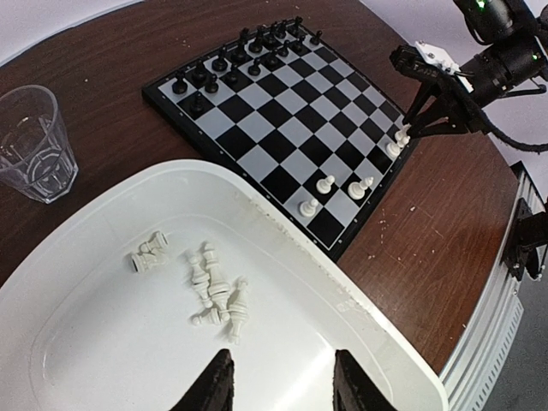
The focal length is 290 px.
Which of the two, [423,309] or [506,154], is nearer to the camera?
[423,309]

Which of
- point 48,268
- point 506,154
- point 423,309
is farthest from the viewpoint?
point 506,154

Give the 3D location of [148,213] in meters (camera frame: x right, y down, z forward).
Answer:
(-0.114, 0.000, 0.229)

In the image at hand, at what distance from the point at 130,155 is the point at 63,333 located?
0.186m

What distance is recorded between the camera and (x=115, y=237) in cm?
21.4

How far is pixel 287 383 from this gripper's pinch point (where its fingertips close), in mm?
179

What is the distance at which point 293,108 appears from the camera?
32.7 centimetres

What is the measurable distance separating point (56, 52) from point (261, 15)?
32.6 centimetres

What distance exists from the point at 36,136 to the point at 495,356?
2.157 feet

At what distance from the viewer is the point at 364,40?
18.42 inches

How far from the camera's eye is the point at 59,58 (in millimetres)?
271

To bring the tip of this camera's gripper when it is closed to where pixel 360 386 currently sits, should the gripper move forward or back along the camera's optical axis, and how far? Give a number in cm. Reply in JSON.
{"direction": "back", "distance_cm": 2.5}

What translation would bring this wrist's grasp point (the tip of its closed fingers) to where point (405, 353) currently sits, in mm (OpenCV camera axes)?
(100, 61, 110)

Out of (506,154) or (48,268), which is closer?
(48,268)

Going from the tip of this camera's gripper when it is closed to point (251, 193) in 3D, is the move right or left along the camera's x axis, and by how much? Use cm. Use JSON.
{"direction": "left", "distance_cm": 2.3}

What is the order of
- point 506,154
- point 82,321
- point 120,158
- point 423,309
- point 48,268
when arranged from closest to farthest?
point 48,268 < point 82,321 < point 120,158 < point 423,309 < point 506,154

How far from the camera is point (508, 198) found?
1.528ft

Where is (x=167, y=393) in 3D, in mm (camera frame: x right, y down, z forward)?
(-99, 156, 204)

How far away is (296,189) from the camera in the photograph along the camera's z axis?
0.292 m

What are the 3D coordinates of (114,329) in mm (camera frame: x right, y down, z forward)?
(-145, 100, 208)

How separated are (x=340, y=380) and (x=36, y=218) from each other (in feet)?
0.973

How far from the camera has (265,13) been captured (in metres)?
0.410

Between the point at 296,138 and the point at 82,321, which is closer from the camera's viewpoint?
the point at 82,321

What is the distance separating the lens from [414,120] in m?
0.332

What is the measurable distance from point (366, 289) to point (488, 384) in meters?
0.282

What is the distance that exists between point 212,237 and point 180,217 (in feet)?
0.116

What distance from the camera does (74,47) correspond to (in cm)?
28.3
